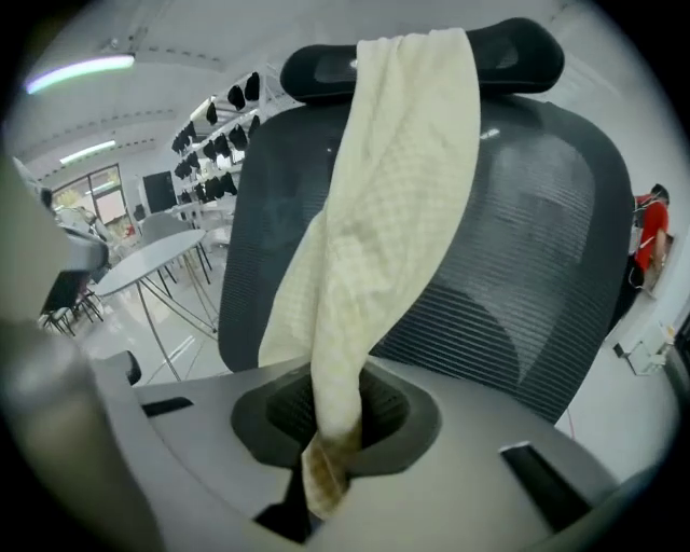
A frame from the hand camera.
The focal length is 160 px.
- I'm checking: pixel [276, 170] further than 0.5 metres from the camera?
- No.
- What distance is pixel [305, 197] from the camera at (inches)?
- 7.5 inches.
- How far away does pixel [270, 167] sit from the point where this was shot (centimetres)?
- 21.4 centimetres.
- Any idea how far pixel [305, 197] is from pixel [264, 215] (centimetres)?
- 7.8 centimetres.
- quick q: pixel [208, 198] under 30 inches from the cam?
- No.
